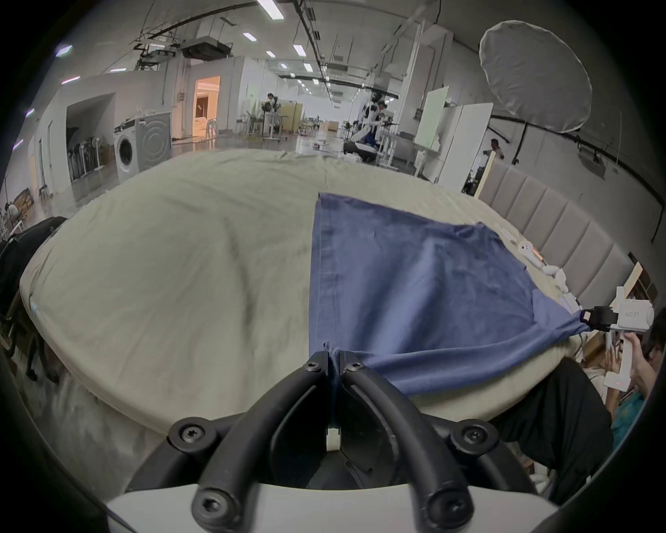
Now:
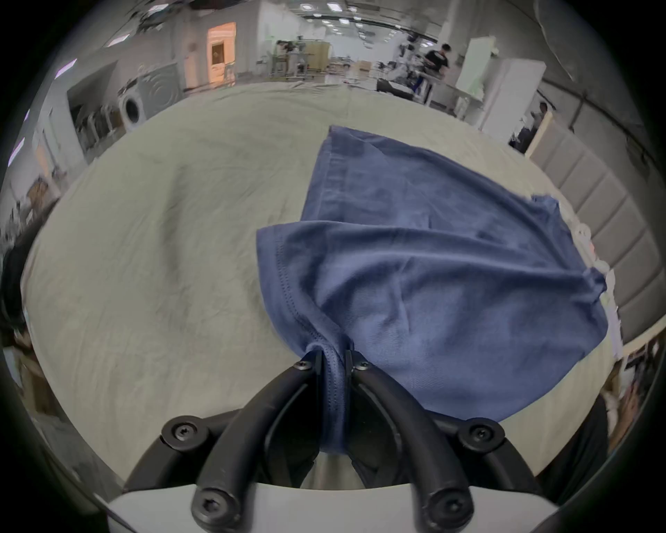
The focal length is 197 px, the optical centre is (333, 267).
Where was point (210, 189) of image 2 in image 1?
[254, 233]
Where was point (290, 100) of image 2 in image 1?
[282, 170]
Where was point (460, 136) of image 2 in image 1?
[409, 193]
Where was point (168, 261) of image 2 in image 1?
[238, 268]
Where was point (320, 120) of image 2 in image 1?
[308, 190]
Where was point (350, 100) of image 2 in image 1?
[326, 172]
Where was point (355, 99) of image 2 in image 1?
[329, 170]
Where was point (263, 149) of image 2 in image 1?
[279, 211]
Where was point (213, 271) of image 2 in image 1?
[273, 273]
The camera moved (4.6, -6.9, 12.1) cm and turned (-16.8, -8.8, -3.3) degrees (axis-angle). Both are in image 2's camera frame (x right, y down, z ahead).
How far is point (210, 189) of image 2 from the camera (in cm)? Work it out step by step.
Match in image 1: (254, 233)
Lens distortion: too large to triangulate
Estimated depth ≈ 16.3 cm
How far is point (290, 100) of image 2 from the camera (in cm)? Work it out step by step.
Match in image 1: (282, 170)
Lens distortion: too large to triangulate
Estimated depth ≈ 36.8 cm
